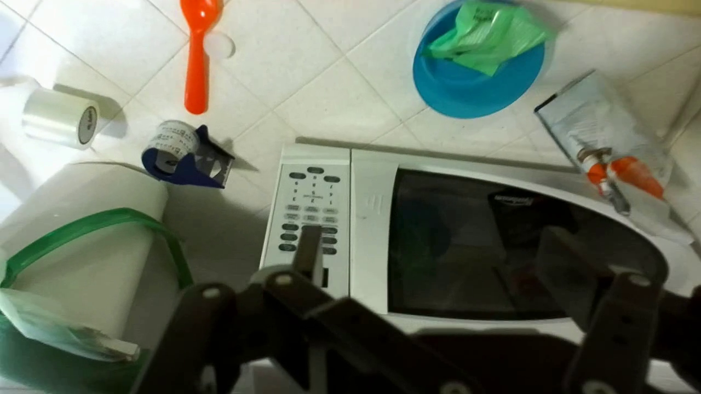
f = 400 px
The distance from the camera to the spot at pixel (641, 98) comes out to four hundred fifty-eight millimetres.
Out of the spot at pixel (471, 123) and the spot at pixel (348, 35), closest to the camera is the spot at pixel (348, 35).
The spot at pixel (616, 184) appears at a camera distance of three hundred sixty-five millimetres.
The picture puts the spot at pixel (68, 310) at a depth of three hundred seventy-one millimetres.
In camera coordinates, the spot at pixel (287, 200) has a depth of four hundred seven millimetres.
